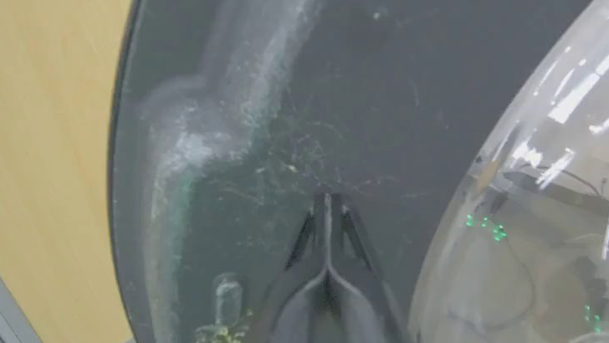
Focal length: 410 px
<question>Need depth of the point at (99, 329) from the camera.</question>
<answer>47.3 cm.</answer>
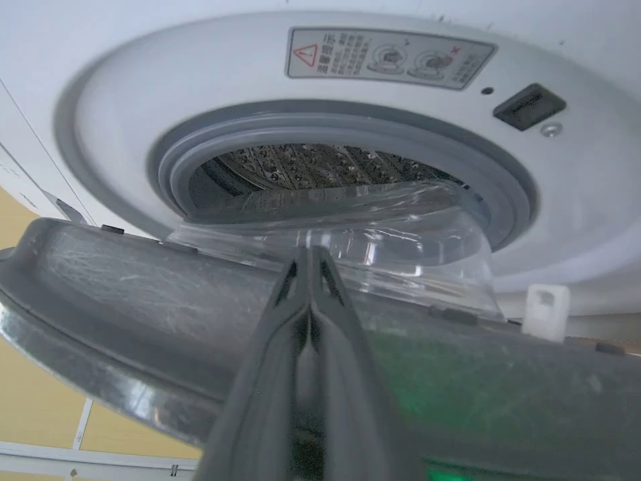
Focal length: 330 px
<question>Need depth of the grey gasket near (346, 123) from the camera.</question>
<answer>17.7 cm.</answer>
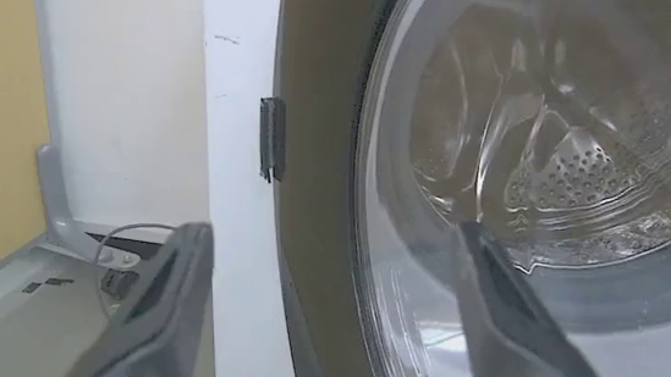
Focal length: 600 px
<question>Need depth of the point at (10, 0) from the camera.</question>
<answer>95.8 cm.</answer>
